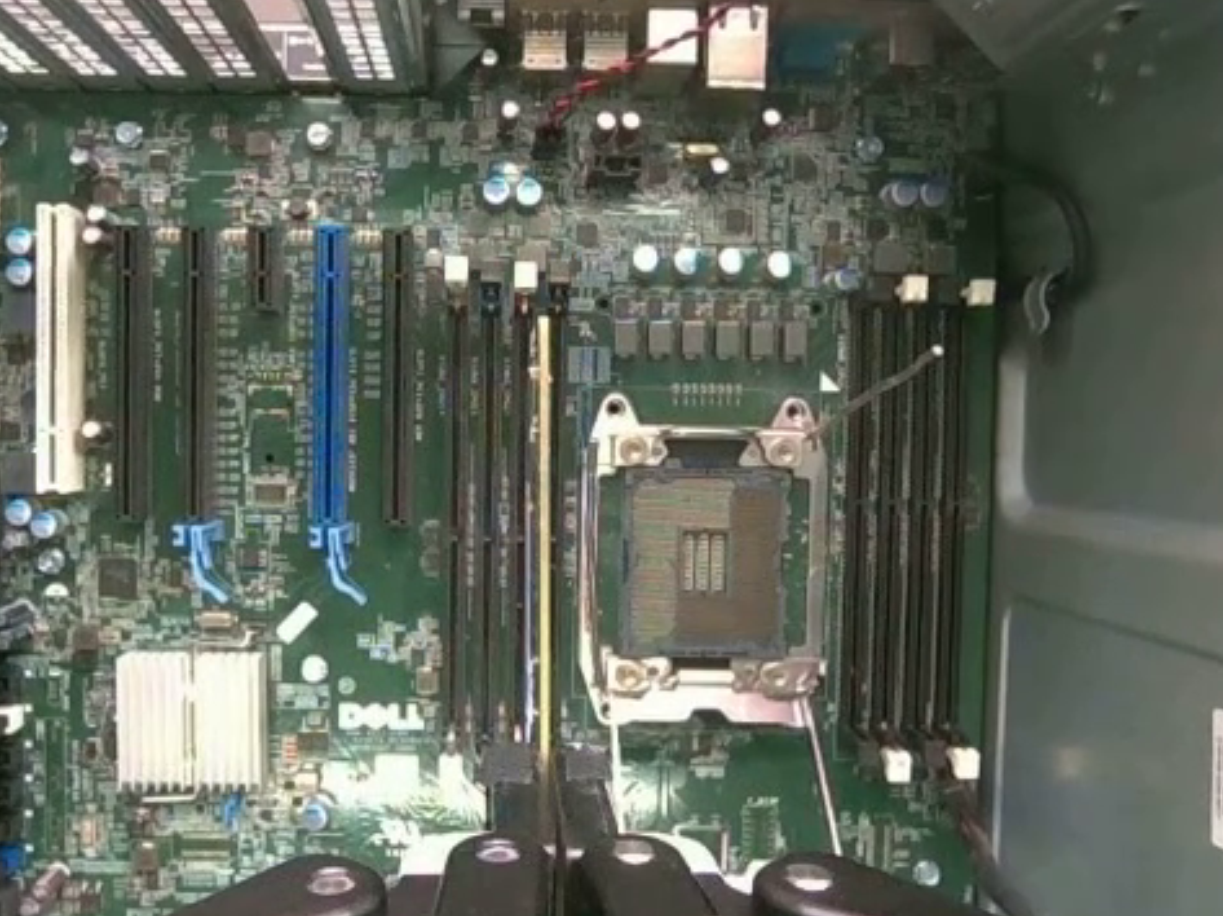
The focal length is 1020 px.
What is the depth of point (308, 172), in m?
0.314
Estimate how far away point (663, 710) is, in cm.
31.0
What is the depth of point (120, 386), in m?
0.312
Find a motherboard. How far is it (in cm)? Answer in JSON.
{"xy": [425, 433], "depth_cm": 31.6}
